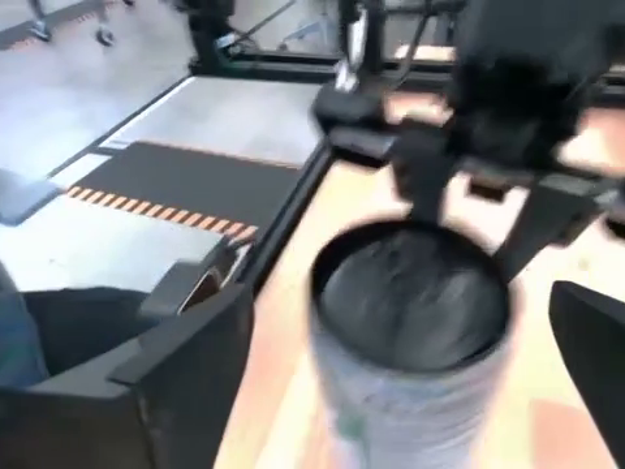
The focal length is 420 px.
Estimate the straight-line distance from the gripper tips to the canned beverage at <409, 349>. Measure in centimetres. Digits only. 1.5
